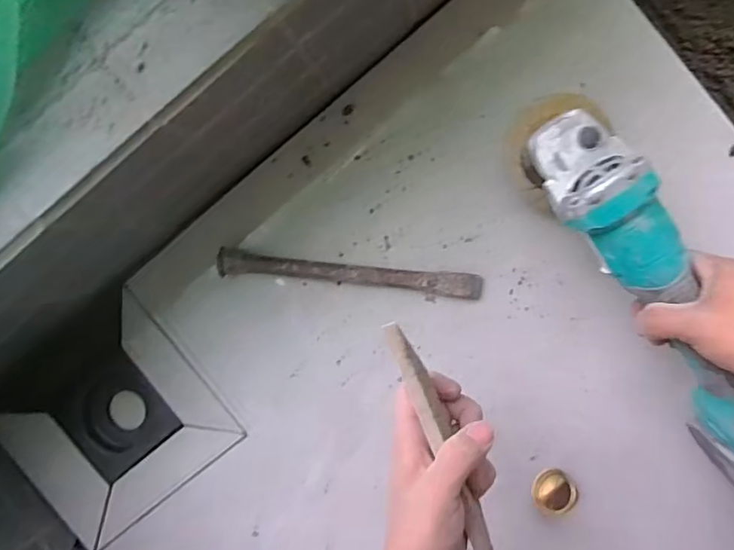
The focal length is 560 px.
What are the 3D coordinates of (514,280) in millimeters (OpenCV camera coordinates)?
(138, 5, 513)

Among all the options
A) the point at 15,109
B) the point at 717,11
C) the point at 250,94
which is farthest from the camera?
the point at 717,11

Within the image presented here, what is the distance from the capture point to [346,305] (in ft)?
1.76

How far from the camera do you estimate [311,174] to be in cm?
53.9

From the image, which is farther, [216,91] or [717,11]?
[717,11]

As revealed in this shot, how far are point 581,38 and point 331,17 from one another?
0.24 meters

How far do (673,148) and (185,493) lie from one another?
0.57 m

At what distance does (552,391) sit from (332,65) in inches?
14.04

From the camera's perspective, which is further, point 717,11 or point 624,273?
point 717,11

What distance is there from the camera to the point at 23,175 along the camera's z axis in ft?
1.24

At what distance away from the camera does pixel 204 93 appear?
0.37m

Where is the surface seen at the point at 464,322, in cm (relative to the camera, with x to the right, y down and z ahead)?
(9.3, 4.5, 52.4)

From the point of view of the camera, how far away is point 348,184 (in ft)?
1.75

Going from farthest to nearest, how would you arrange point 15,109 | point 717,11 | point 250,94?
point 717,11 > point 250,94 > point 15,109

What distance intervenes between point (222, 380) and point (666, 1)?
55.0cm

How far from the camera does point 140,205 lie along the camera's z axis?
0.47m

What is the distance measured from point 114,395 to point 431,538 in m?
0.40

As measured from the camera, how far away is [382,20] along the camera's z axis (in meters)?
0.48

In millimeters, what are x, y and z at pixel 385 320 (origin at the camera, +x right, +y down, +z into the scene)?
(18, 44, 533)

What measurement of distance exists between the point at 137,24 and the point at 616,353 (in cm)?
45.6

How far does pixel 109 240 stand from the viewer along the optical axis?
19.23 inches

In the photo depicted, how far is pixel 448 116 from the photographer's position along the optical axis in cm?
51.0

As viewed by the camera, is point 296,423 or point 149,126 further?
point 296,423
